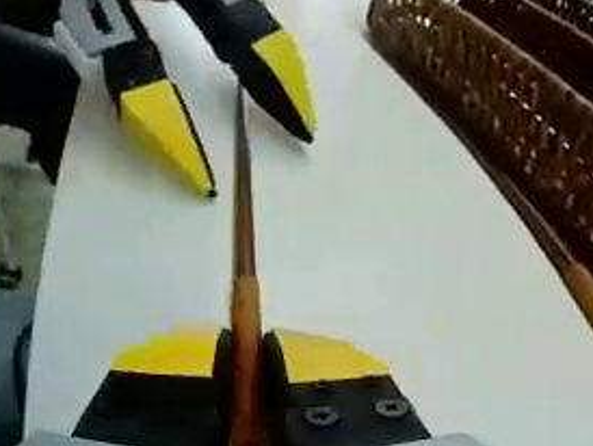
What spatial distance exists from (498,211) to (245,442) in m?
0.135

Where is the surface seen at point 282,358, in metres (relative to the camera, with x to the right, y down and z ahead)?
(-0.003, 0.031, 0.101)

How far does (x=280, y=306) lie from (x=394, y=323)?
0.120ft

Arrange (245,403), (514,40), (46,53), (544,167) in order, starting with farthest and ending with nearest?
(46,53), (514,40), (544,167), (245,403)

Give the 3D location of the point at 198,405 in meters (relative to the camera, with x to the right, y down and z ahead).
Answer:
(-0.018, 0.037, 0.083)

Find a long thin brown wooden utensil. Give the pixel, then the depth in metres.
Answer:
(241, 204), 0.171 metres

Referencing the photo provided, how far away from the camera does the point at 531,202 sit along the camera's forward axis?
0.178 meters

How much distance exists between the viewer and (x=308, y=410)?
0.081 meters

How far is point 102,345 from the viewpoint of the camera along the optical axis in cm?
12.6

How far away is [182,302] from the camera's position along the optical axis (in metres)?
0.141

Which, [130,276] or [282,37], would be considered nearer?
[130,276]

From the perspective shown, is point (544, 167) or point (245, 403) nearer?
point (245, 403)

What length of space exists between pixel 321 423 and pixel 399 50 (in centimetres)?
24.4

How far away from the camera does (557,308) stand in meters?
0.145

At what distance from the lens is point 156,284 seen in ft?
0.474

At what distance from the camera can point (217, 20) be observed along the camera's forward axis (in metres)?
0.192

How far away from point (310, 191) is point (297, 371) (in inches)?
3.87

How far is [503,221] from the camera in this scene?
0.176m
